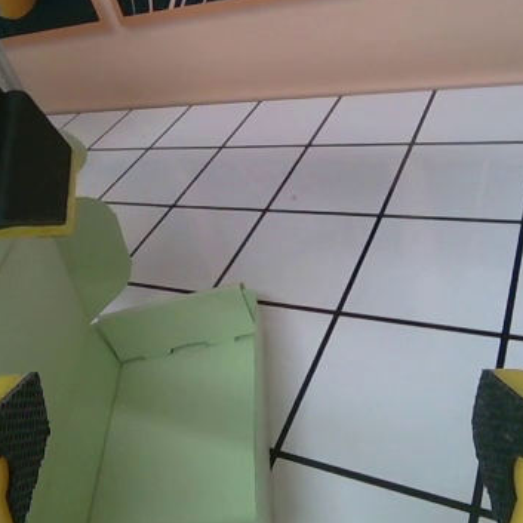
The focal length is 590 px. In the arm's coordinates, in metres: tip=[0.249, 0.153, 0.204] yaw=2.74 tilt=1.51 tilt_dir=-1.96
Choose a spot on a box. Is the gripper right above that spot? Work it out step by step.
Box: pixel (157, 420)
Spot straight below the gripper: below the image
Error right in the image ≈ -0.117 m
Error up in the image ≈ 0.169 m
Image right, in the arm's axes = (cos(yaw), sin(yaw)) = (cos(2.74), sin(2.74)) = (-0.920, 0.391)
Image up, in the arm's axes = (-sin(yaw), cos(yaw)) = (-0.391, -0.920)
Move = error right × image right + error up × image up = -0.117 × (-0.920, 0.391) + 0.169 × (-0.391, -0.920) = (0.042, -0.201) m
Target = tip + move = (0.249, 0.153) + (0.042, -0.201) = (0.291, -0.048) m
Distance to move = √(0.042² + (-0.201)²) = 0.205 m
Lined up (within 0.02 m)? 0.205 ≥ 0.02, so no
